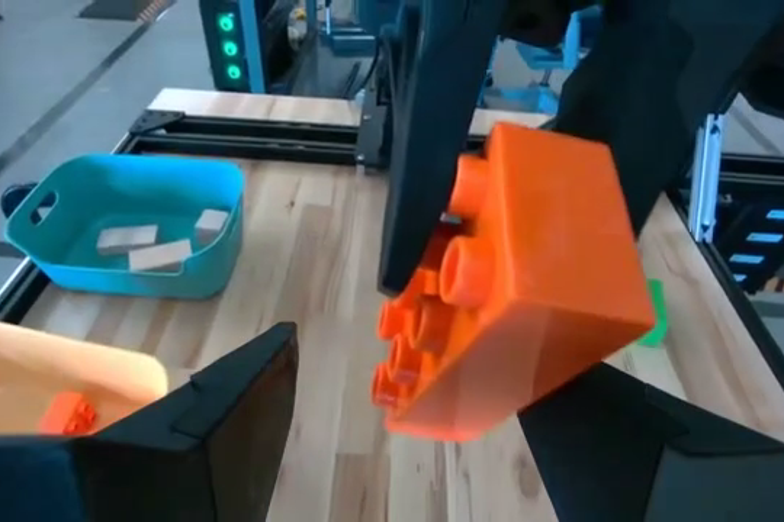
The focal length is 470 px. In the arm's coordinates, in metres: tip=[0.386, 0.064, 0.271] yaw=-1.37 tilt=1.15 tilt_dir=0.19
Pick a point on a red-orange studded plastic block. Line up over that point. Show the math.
Red-orange studded plastic block: at (524, 302)
Spot straight below the gripper: (411, 347)
Gap right in the image ~ 0.010 m
Gap up in the image ~ -0.026 m, ignoring height (the point only appears above the landing spot because of the viewpoint)
Image right, in the arm's axes = (cos(yaw), sin(yaw)) = (cos(-1.37), sin(-1.37)) = (0.199, -0.980)
Image up, in the arm's axes = (-sin(yaw), cos(yaw)) = (0.980, 0.199)
Move = gap right * image right + gap up * image up = 0.010 * (0.199, -0.980) + (-0.026) * (0.980, 0.199) = (-0.023, -0.015) m
Goal = tip + move = (0.386, 0.064) + (-0.023, -0.015) = (0.363, 0.049) m
Distance to move = sqrt((-0.023)**2 + (-0.015)**2) = 0.027 m
Lined up before the move (within 0.02 m)? 0.027 >= 0.02, so no
